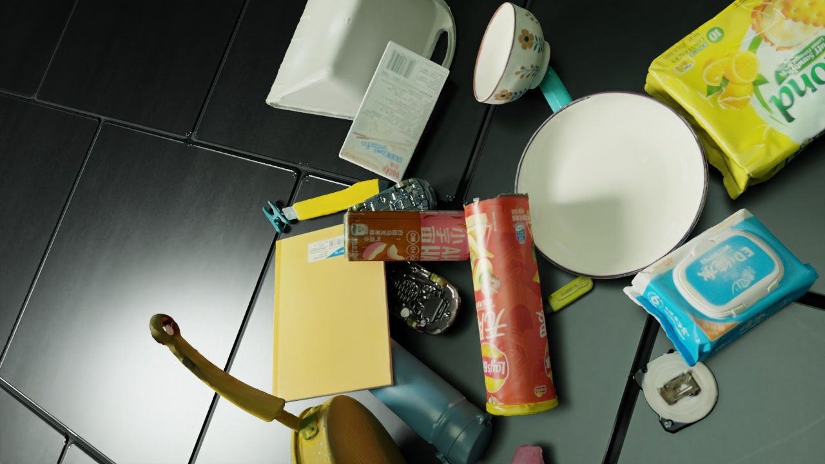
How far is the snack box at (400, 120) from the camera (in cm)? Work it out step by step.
Edge pixels: (421, 55), (369, 170)
Actual span across the view ≈ 15.9 cm
Span in pixels = √((421 - 369)² + (170 - 55)²) = 126 px
Focal length ≈ 590 px
Depth = focal length · actual span / span in pixels = 590 · 15.9 / 126 = 74.5 cm
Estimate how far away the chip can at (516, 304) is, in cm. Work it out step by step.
Edge pixels: (498, 195), (523, 415)
Actual span across the view ≈ 22.7 cm
Span in pixels = √((523 - 498)² + (415 - 195)²) = 221 px
Depth = focal length · actual span / span in pixels = 590 · 22.7 / 221 = 60.6 cm
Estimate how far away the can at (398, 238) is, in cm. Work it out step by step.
Edge pixels: (344, 235), (467, 235)
Actual span across the view ≈ 13.9 cm
Span in pixels = 467 - 344 = 123 px
Depth = focal length · actual span / span in pixels = 590 · 13.9 / 123 = 66.7 cm
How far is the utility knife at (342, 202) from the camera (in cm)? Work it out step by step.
Edge pixels: (284, 215), (389, 182)
Actual span across the view ≈ 14.7 cm
Span in pixels = √((389 - 284)² + (215 - 182)²) = 110 px
Depth = focal length · actual span / span in pixels = 590 · 14.7 / 110 = 78.8 cm
